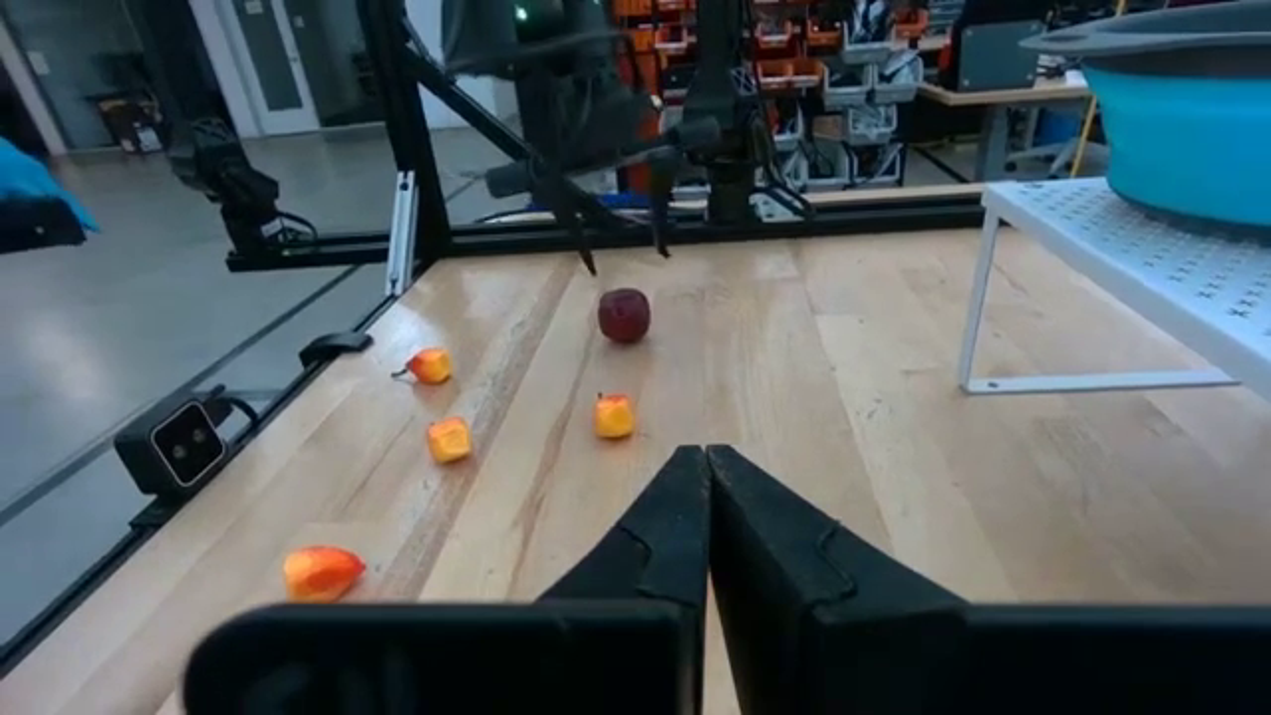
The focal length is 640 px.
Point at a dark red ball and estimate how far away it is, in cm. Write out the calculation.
Pixel: (624, 314)
Edge pixels: (624, 288), (624, 342)
Size in the image = 342 - 288 = 54 px
Physical size ~ 4.4 cm
Depth = focal length * physical size / size in the image = 640 * 4.4 / 54 = 52.1 cm
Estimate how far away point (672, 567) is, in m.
0.064
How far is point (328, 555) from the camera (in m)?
0.319
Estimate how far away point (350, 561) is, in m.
0.324
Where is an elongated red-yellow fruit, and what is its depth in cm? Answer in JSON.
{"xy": [324, 569], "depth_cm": 31.3}
